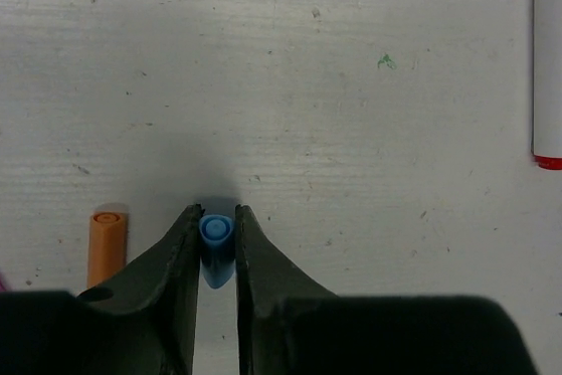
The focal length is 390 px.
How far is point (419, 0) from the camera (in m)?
0.14
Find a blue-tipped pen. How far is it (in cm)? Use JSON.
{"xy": [216, 227], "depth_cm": 12.7}
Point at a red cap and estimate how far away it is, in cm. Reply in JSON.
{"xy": [545, 161], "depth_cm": 16.7}
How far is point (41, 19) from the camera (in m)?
0.12
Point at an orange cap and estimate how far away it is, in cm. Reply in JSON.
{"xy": [107, 242], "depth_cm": 14.0}
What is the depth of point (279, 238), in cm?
16.0
